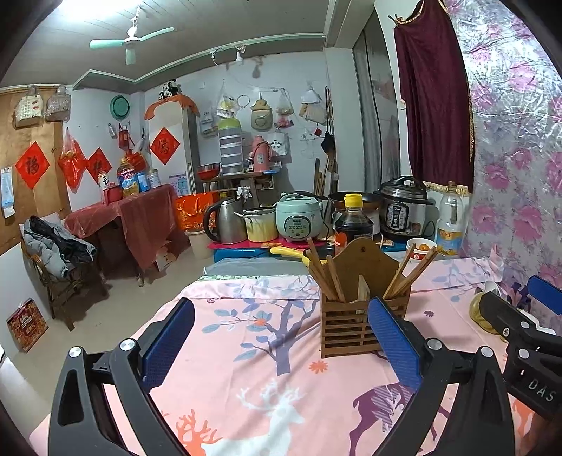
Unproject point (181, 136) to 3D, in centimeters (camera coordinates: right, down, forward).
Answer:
(-111.1, -113.2, 199.7)

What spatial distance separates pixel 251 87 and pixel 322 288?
8.417 ft

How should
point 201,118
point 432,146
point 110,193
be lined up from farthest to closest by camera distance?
point 201,118, point 110,193, point 432,146

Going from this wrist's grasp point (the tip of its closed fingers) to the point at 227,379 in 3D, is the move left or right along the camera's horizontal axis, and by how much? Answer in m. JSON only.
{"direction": "left", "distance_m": 0.089}

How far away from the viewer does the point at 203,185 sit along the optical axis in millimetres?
2344

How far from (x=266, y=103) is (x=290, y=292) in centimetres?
228.2

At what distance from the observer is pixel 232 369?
314mm

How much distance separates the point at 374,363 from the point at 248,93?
2659 millimetres

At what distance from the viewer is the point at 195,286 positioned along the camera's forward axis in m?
0.616

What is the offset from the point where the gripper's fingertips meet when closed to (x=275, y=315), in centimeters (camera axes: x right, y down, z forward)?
(-1.5, 13.9, 34.1)

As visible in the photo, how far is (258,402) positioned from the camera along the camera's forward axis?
0.248 metres

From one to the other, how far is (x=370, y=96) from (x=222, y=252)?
2.166 meters

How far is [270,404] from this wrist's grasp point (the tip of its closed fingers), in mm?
234

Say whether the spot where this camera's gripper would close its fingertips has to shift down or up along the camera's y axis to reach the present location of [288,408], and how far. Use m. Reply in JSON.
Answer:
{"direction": "down", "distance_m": 0.205}

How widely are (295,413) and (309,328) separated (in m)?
0.203

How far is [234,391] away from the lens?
265 millimetres

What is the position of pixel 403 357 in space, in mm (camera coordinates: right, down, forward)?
(51, 50, 71)

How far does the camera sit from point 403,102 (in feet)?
2.979

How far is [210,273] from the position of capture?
30.02 inches

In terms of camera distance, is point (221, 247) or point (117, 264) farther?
point (117, 264)

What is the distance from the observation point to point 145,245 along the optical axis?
1.535 meters

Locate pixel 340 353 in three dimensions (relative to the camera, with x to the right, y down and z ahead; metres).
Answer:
(0.102, 0.200, 0.330)

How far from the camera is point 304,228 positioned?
0.942 meters

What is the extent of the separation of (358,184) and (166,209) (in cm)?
198.3

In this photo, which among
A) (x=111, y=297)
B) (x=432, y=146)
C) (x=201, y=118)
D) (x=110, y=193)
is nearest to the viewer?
(x=432, y=146)

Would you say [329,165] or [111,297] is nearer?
[111,297]

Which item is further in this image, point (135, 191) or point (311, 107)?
point (311, 107)
